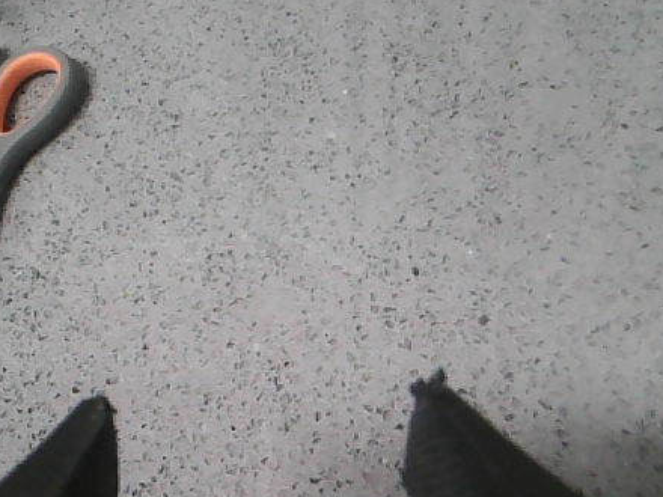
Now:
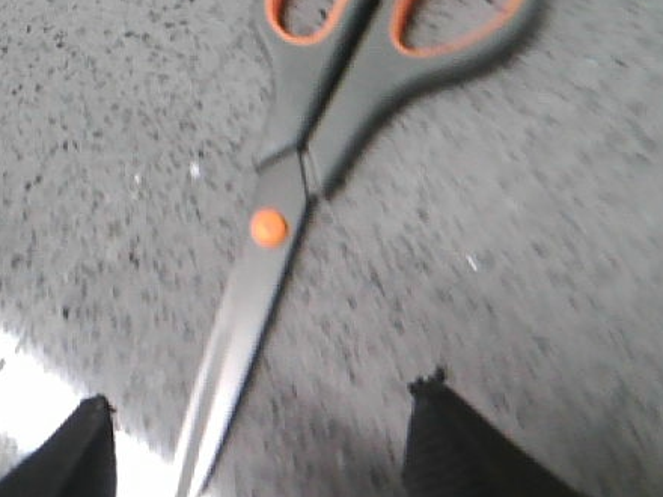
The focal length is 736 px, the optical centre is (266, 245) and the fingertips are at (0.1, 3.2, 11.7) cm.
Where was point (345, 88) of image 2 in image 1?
out of view
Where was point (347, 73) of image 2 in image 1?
out of view
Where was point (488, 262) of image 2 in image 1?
[106, 227]
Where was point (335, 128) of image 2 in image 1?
out of view
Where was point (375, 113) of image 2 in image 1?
out of view
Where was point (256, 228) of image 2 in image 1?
out of view
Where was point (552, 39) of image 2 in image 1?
[102, 91]
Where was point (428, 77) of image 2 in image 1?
[24, 142]
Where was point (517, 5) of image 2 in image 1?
[60, 78]
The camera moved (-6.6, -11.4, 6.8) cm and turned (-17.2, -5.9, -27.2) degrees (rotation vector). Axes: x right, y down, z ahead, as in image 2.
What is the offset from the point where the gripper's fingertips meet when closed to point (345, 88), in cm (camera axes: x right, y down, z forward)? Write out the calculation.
In image 1: out of view, so can't triangulate
Estimated depth ≈ 21.4 cm
Right of the camera = (x - centre x) × depth / focal length = (345 - 266) × 21.4 / 736 = 2.3 cm
Down from the camera = (y - centre y) × depth / focal length = (88 - 245) × 21.4 / 736 = -4.6 cm
Offset = (right, down, depth) - fingertips = (2.3, -4.6, 21.4) - (0.1, 3.2, 11.7) = (2.2, -7.8, 9.7) cm
Between the fingers? no
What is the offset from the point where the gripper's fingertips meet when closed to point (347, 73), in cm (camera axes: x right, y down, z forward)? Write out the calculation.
In image 1: out of view, so can't triangulate
Estimated depth ≈ 21.6 cm
Right of the camera = (x - centre x) × depth / focal length = (347 - 266) × 21.6 / 736 = 2.4 cm
Down from the camera = (y - centre y) × depth / focal length = (73 - 245) × 21.6 / 736 = -5.0 cm
Offset = (right, down, depth) - fingertips = (2.4, -5.0, 21.6) - (0.1, 3.2, 11.7) = (2.3, -8.2, 9.9) cm
Between the fingers? no
